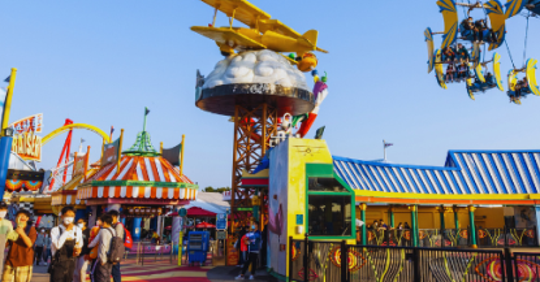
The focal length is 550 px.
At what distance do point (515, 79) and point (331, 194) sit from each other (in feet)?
31.2

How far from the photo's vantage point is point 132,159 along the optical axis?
1186 inches

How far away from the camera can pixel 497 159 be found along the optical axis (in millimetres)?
31472

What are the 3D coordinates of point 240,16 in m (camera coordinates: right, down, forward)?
(-1.47, -6.60, 28.46)

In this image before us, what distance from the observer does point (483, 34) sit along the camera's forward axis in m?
19.0

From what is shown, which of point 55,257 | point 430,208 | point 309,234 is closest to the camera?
point 55,257

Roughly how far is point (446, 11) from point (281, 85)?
32.9ft

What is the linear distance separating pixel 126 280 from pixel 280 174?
5.10 m

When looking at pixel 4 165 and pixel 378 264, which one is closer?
pixel 378 264

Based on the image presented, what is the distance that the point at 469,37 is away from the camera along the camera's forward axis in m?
19.8

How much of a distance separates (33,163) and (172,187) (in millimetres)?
18588

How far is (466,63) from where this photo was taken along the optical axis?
20883mm

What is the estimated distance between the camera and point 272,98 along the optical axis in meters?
28.0

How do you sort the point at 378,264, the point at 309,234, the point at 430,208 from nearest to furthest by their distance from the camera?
the point at 378,264 < the point at 309,234 < the point at 430,208

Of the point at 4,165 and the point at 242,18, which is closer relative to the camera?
the point at 4,165

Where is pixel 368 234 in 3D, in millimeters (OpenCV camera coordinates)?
(4704, 4213, 26171)

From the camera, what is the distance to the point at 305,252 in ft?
47.0

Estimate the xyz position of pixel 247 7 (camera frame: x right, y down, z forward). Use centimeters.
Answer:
(-105, -694, 2786)

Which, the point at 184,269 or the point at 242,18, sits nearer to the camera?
the point at 184,269

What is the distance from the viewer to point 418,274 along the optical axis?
10.8 m

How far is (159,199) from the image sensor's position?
96.0 ft

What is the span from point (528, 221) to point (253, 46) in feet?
74.6

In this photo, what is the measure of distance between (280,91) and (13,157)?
20.0 meters
